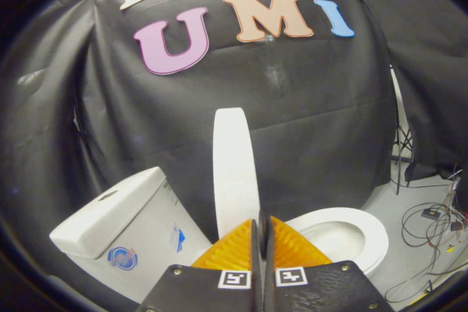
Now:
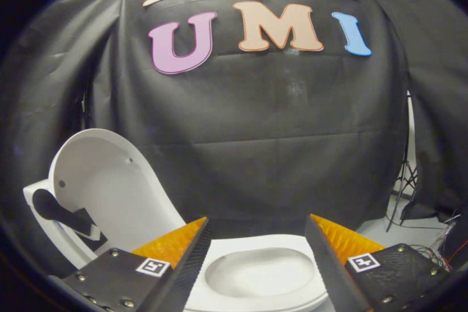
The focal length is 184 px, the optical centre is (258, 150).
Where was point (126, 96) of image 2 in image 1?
[123, 104]
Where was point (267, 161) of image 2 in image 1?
[283, 144]
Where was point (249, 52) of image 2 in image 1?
[247, 43]
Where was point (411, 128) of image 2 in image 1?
[398, 96]
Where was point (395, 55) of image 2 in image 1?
[374, 32]
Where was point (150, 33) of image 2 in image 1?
[136, 35]
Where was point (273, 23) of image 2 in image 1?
[265, 14]
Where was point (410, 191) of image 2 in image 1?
[408, 154]
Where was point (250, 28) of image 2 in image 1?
[245, 20]
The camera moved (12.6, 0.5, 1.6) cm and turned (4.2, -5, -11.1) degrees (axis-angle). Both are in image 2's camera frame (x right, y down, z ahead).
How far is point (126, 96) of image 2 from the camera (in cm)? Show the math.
In image 1: (123, 104)
Lens distortion: too large to triangulate
Depth by eye ≈ 59.9 cm
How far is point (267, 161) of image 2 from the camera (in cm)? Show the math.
In image 1: (283, 144)
Lens distortion: small
Without the rotation = (283, 144) rotated by (-4.2, 5, 11.1) degrees = (299, 164)
Shift in x = 299 - 267 = 32 px
Pixels from centre = 299 - 258 = 41 px
Depth = (focal length · move right - pixels from centre · move ahead) / shift = (184 · 12.6 - 41 · 1.6) / 32 = (2318.4 - 65.6) / 32 = 2252.8 / 32 = 70.4 cm
